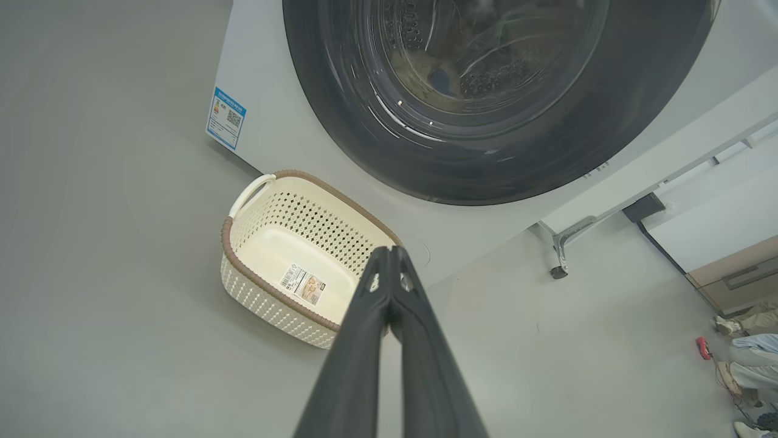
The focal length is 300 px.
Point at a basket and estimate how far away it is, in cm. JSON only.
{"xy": [301, 236], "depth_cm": 61.0}
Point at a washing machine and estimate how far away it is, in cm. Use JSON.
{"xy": [454, 105], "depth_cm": 46.8}
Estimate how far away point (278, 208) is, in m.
0.566
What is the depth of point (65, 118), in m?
0.495
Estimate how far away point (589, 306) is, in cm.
125.0
